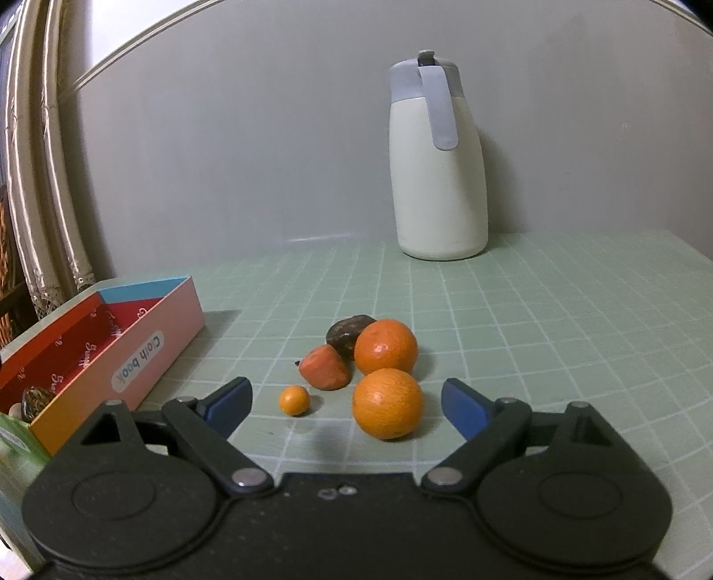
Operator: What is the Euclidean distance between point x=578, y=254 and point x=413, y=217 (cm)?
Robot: 24.2 cm
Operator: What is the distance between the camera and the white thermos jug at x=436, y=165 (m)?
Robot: 0.363 m
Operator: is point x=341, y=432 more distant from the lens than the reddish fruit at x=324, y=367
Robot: No
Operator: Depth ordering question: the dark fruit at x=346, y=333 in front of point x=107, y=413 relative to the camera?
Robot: No
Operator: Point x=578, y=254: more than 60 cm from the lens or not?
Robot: No
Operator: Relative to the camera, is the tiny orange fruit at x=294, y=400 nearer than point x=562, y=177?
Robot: Yes
